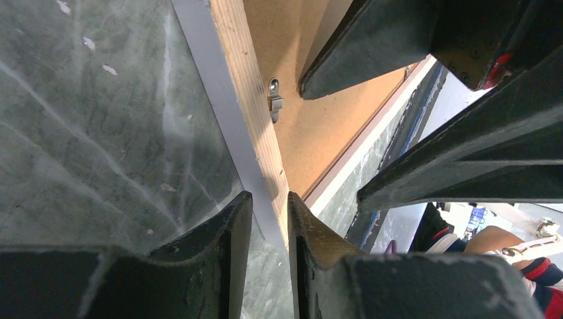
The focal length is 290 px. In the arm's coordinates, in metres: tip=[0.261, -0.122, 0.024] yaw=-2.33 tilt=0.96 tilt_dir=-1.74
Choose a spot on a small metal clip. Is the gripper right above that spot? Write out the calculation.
Small metal clip: pixel (274, 99)
Spot straight below the gripper: (266, 193)
Gap right in the picture: about 0.011 m
Gap up in the picture: about 0.048 m
Picture right, in the arm's axes = (cos(yaw), sin(yaw)) = (cos(-2.33), sin(-2.33)) = (-0.688, -0.725)
Picture up, in the arm's axes = (-sin(yaw), cos(yaw)) = (0.725, -0.688)
Move = gap right * picture right + gap up * picture up = 0.011 * (-0.688, -0.725) + 0.048 * (0.725, -0.688) = (0.027, -0.041) m
New position = tip + move = (0.261, -0.122) + (0.027, -0.041) = (0.288, -0.163) m
Length of the move = sqrt(0.027^2 + (-0.041)^2) = 0.049 m
Lined up (within 0.02 m)? 0.049 >= 0.02, so no
